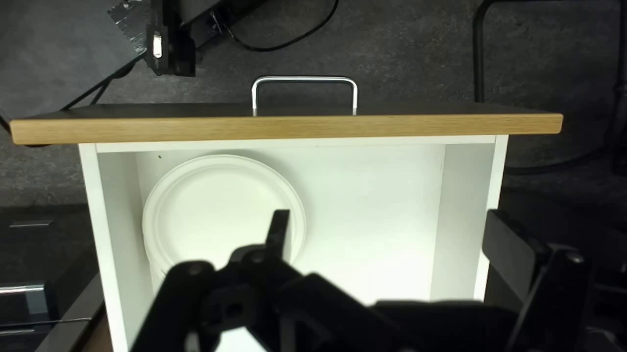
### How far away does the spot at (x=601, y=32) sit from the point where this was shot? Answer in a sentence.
The camera sees the spot at (x=601, y=32) at a depth of 1189 millimeters.

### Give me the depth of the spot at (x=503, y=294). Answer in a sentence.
In camera coordinates, the spot at (x=503, y=294) has a depth of 618 millimeters.

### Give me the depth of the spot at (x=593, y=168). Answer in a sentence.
In camera coordinates, the spot at (x=593, y=168) has a depth of 1321 millimeters.

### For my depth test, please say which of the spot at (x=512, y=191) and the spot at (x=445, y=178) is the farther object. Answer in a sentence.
Between the spot at (x=512, y=191) and the spot at (x=445, y=178), the greater distance from the camera belongs to the spot at (x=512, y=191).

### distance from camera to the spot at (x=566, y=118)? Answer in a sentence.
The scene depth at the spot at (x=566, y=118) is 1248 millimeters.

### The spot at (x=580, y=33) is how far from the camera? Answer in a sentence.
The z-distance from the camera to the spot at (x=580, y=33) is 1179 millimeters.

